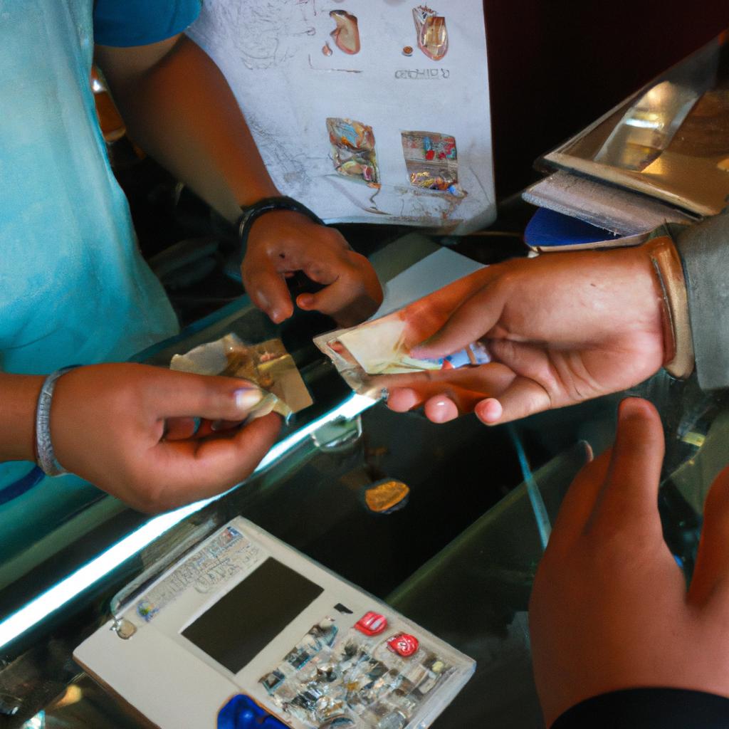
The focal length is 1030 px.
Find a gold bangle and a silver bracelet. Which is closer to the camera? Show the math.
Gold bangle: pixel (673, 307), depth ≈ 62.1 cm
Silver bracelet: pixel (44, 426), depth ≈ 55.1 cm
Comparison: 55.1 < 62.1
Answer: silver bracelet
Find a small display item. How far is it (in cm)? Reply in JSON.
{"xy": [386, 496], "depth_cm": 60.3}
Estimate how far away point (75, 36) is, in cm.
62.7
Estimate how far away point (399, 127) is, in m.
0.758
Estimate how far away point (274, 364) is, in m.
0.648
